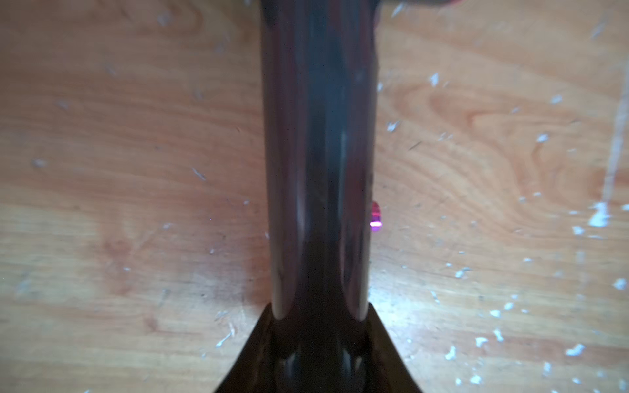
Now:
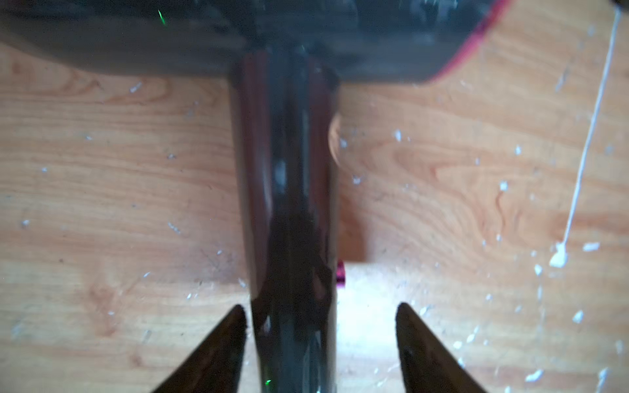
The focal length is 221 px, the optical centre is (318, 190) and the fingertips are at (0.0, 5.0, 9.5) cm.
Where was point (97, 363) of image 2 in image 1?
[109, 326]
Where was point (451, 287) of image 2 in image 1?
[488, 247]
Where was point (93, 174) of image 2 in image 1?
[116, 111]
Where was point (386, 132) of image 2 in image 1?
[421, 75]
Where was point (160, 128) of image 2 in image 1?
[188, 64]
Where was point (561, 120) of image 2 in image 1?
[599, 70]
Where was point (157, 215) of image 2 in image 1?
[181, 159]
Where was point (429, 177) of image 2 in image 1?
[466, 125]
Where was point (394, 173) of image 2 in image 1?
[430, 120]
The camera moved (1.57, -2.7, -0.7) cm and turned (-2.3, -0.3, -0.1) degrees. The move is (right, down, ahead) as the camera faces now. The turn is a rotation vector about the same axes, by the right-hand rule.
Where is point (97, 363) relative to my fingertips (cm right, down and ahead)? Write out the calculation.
Match in image 1: (109, 326)
Lens distortion: small
Corrected for the turn = (109, 326) rotated by (2.3, 0.3, 0.1) degrees = (116, 313)
Shift in y = 313 - 363 = -50 px
Pixels from centre = 313 - 190 = 123 px
Depth = (focal length * move down - pixels from centre * move ahead) / shift = (221 * (-2.7) - 123 * (-0.7)) / (-50) = (-596.7 - (-86.1)) / (-50) = -510.6 / (-50) = 10.2 cm
Right of the camera ~ -10.2 cm
Down from the camera ~ 7.5 cm
Offset = (right, down, depth) - fingertips = (-10.2, 7.5, 10.2) - (0.0, 5.0, 9.5) = (-10.2, 2.5, 0.7) cm
If I closed now, would that point be between the fingertips? no
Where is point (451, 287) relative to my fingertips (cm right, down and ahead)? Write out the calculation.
Match in image 1: (488, 247)
Lens distortion: small
Corrected for the turn = (488, 247) rotated by (2.3, 0.3, 0.1) degrees = (488, 238)
Shift in y = 238 - 287 = -49 px
Pixels from centre = 238 - 190 = 48 px
Depth = (focal length * move down - pixels from centre * move ahead) / shift = (221 * (-2.7) - 48 * (-0.7)) / (-49) = (-596.7 - (-33.6)) / (-49) = -563.1 / (-49) = 11.5 cm
Right of the camera ~ 7.0 cm
Down from the camera ~ 4.8 cm
Offset = (right, down, depth) - fingertips = (7.0, 4.8, 11.5) - (0.0, 5.0, 9.5) = (7.0, -0.2, 2.0) cm
If I closed now, would that point be between the fingertips? no
